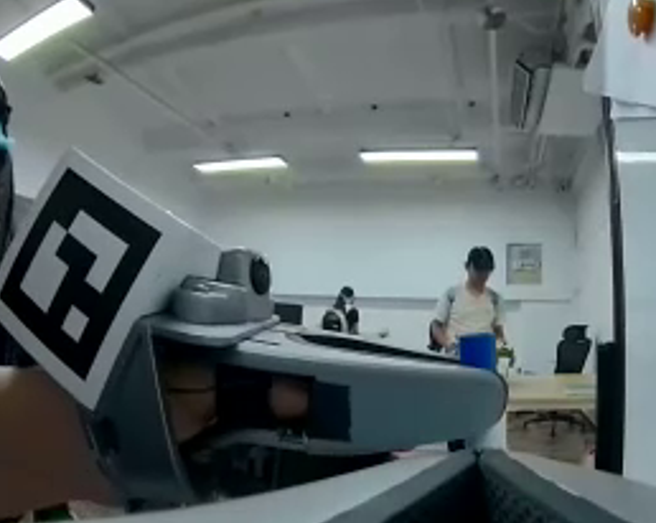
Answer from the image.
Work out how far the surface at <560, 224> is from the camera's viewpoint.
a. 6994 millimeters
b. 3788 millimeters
b.
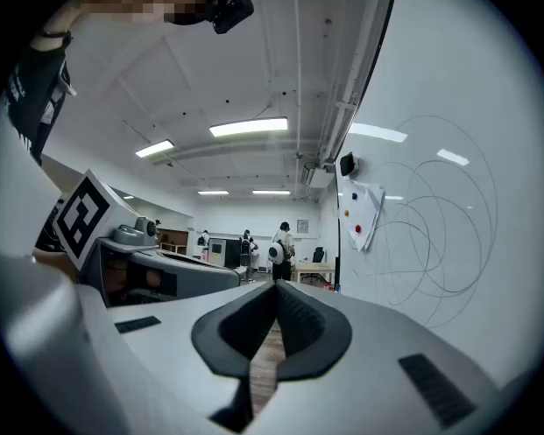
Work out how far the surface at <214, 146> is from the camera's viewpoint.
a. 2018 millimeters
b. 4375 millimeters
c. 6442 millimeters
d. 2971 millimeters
d.
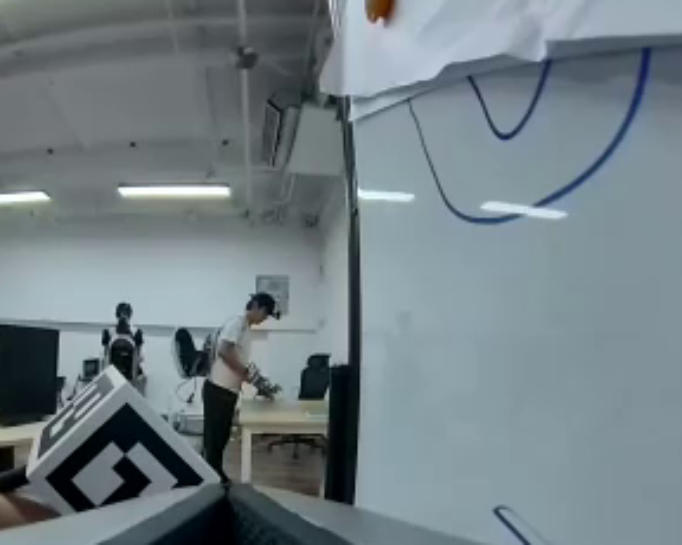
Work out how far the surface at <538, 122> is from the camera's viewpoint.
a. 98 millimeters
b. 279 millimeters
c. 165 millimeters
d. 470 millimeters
a.
